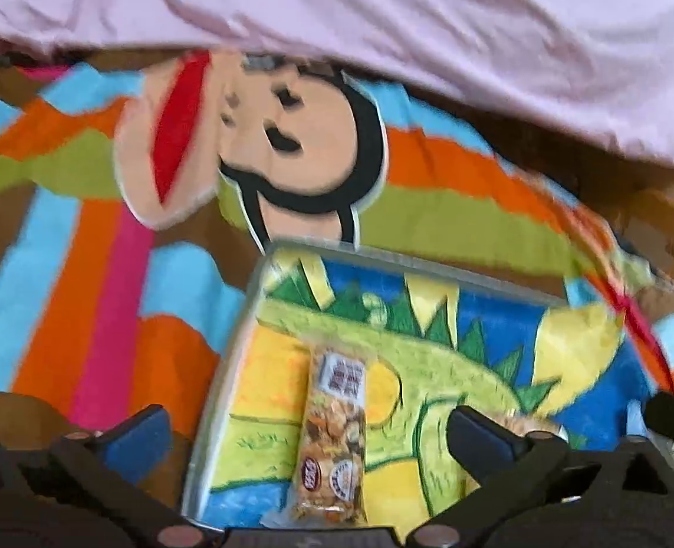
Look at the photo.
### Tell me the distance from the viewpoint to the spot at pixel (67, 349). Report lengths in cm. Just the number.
23.8

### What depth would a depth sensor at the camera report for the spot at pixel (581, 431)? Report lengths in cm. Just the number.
31.2

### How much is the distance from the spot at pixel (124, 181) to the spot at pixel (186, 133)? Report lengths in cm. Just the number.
8.4

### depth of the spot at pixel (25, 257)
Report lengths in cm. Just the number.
27.1

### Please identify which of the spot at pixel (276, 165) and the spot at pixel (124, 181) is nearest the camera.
spot at pixel (124, 181)

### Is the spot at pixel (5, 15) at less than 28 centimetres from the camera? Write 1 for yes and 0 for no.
0

